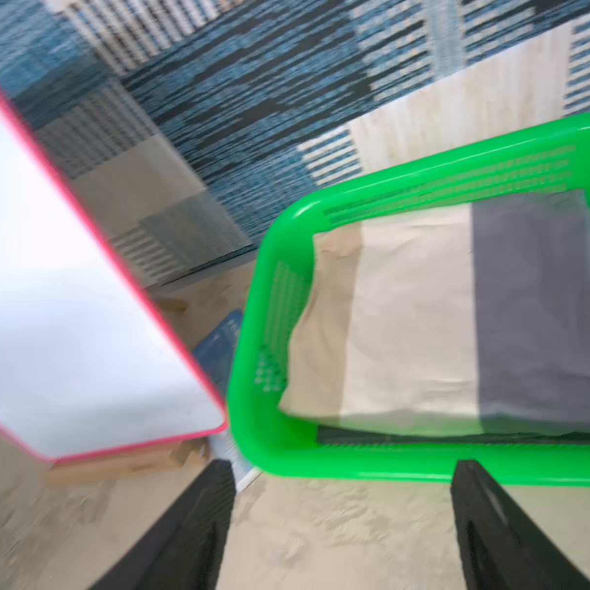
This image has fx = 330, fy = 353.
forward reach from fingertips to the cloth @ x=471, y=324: 177 mm
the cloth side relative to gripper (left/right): right
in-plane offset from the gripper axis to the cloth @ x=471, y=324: 107 mm right and 60 mm down
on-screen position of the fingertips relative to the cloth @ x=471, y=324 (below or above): below
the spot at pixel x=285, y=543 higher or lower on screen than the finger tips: lower
